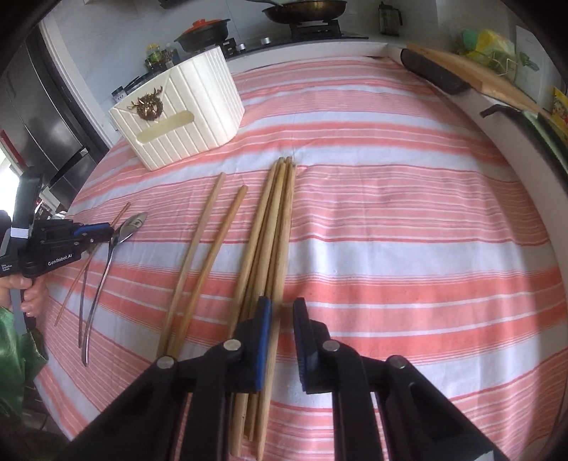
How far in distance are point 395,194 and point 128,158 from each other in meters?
0.476

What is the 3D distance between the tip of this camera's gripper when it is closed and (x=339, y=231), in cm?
6.6

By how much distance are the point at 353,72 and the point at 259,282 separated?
45.6cm

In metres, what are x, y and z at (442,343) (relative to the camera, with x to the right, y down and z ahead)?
(0.098, 0.060, 0.095)

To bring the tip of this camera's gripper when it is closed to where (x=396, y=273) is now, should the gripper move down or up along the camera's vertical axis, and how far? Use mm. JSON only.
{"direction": "up", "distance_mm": 18}

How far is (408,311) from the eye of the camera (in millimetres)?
112

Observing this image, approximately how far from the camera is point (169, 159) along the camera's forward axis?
0.264m

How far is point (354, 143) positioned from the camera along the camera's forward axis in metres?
0.198

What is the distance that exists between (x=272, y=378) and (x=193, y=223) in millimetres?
149

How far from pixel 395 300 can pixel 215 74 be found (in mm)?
295

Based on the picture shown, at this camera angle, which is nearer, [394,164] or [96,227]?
[394,164]

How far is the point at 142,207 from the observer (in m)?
0.233

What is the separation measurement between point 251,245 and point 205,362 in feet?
0.335

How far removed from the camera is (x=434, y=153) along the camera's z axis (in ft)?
0.557

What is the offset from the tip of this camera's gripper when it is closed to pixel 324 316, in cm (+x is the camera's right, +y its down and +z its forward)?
(2.5, 0.6, -0.5)

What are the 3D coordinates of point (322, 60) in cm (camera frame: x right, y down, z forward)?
(11.2, -49.3, 41.7)

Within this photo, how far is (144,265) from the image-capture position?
0.598ft

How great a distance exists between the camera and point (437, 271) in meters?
0.117

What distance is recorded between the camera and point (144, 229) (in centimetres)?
21.0

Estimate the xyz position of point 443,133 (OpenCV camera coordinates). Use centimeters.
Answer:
(19.9, -13.7, 18.5)

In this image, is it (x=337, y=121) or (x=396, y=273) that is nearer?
(x=396, y=273)

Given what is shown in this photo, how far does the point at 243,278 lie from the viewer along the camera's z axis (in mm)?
148

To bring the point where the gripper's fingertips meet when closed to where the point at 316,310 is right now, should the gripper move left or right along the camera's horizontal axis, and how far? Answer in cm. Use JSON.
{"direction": "right", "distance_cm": 2.1}

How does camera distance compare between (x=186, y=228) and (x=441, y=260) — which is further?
(x=186, y=228)

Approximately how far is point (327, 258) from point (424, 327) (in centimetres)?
7.9

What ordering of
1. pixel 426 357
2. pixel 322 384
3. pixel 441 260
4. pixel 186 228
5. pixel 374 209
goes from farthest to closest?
pixel 186 228 → pixel 374 209 → pixel 441 260 → pixel 426 357 → pixel 322 384

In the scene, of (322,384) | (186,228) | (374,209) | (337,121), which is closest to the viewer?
(322,384)
